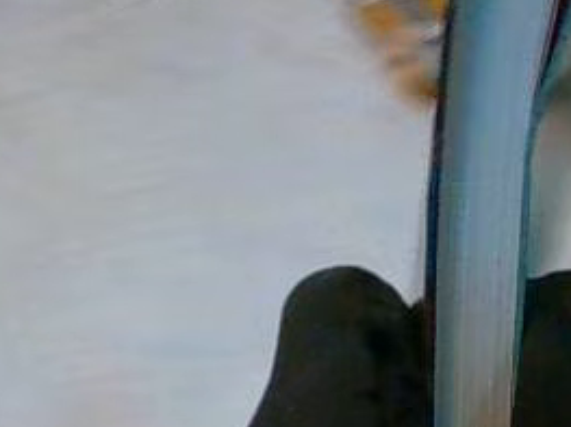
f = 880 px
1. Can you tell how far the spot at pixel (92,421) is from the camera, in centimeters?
34.7 cm
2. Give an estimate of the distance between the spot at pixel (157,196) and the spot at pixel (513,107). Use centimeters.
40.5 cm
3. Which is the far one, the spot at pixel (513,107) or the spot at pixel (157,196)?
the spot at pixel (157,196)
